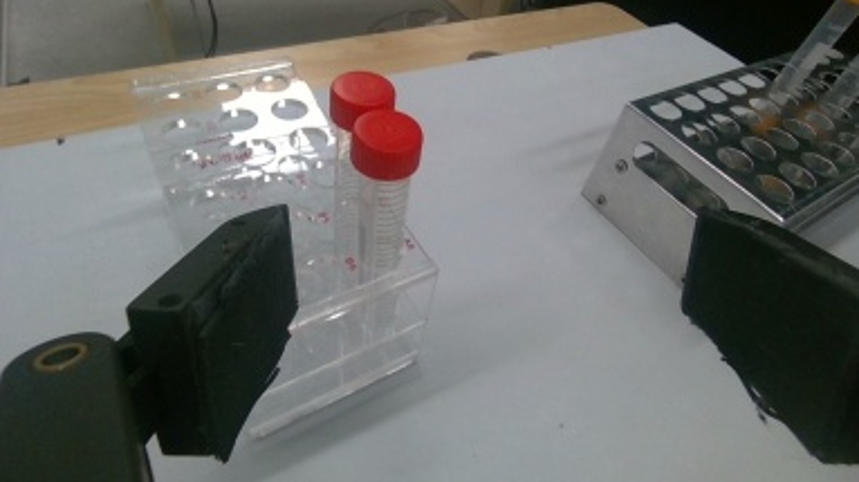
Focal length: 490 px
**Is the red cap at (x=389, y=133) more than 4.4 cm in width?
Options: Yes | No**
No

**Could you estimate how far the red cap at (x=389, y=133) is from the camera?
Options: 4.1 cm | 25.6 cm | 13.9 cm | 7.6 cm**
13.9 cm

